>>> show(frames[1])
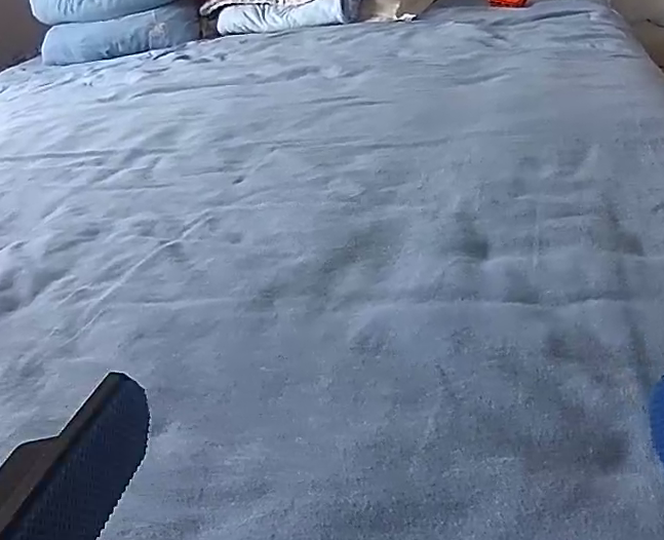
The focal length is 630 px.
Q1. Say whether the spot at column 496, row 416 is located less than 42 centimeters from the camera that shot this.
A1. Yes

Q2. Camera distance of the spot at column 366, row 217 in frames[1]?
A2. It's about 46.1 centimeters away.

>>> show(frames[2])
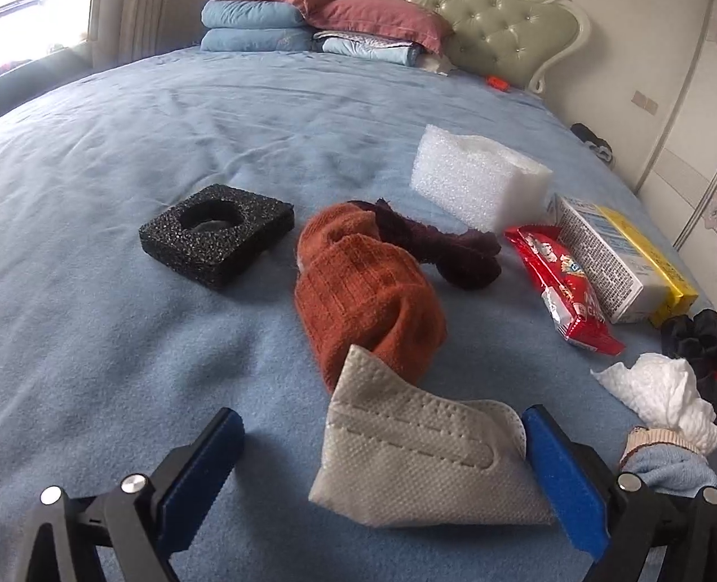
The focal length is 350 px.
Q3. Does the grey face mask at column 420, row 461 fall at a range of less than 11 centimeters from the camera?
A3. Yes

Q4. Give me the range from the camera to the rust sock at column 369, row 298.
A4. About 10.5 centimeters from the camera.

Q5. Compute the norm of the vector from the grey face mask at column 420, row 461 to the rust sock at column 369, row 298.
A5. 5.0 centimeters or so.

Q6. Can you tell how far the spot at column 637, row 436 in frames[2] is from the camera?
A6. That's 10.9 centimeters.

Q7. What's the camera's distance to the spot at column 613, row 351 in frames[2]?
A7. It's about 15.0 centimeters away.

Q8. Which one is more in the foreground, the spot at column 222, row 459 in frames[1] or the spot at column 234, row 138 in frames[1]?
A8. The spot at column 222, row 459 in frames[1].

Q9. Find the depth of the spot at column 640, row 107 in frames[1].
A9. Maybe 62.5 centimeters.

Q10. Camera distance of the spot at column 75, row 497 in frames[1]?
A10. It's about 8.8 centimeters away.

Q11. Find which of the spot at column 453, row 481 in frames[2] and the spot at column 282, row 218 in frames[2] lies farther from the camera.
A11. That would be the spot at column 282, row 218 in frames[2].

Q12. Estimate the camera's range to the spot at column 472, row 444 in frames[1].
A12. Estimated at 24.4 centimeters.

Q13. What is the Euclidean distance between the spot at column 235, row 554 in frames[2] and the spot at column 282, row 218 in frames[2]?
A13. They're about 16.2 centimeters apart.

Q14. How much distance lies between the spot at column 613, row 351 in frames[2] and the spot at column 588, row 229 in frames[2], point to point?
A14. Around 10.0 centimeters, point to point.

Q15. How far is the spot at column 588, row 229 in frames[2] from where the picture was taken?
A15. Roughly 20.7 centimeters from the viewpoint.

